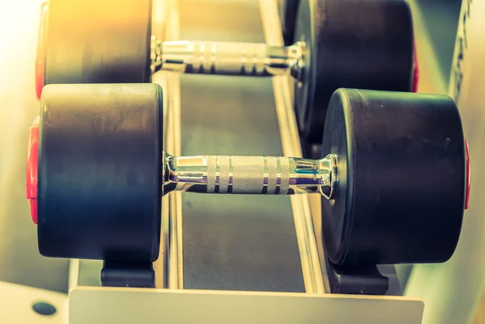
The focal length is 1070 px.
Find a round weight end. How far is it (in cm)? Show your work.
Pixel: (100, 171)
Edge pixels: (99, 258), (102, 84)
Apparent size = √((102 − 99)² + (258 − 84)²) = 174 px
True size ≈ 14.0 cm
Depth = focal length × true size ÷ apparent size = 1070 × 14.0 ÷ 174 = 86.1 cm
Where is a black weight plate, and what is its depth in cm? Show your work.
Pixel: (393, 178)
Edge pixels: (391, 263), (396, 92)
Apparent size = √((396 − 391)² + (263 − 92)²) = 171 px
True size ≈ 13.9 cm
Depth = focal length × true size ÷ apparent size = 1070 × 13.9 ÷ 171 = 87.0 cm
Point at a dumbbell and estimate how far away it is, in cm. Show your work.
Pixel: (353, 174)
Edge pixels: (30, 168), (466, 181)
Apparent size = √((466 − 30)² + (181 − 168)²) = 436 px
True size ≈ 35.4 cm
Depth = focal length × true size ÷ apparent size = 1070 × 35.4 ÷ 436 = 86.9 cm
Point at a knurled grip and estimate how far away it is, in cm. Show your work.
Pixel: (247, 174)
Edge pixels: (207, 174), (289, 175)
Apparent size = √((289 − 207)² + (175 − 174)²) = 82 px
True size ≈ 7.0 cm
Depth = focal length × true size ÷ apparent size = 1070 × 7.0 ÷ 82 = 91.3 cm
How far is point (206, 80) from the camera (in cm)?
119.0
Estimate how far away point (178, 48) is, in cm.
106.4
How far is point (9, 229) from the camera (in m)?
1.11
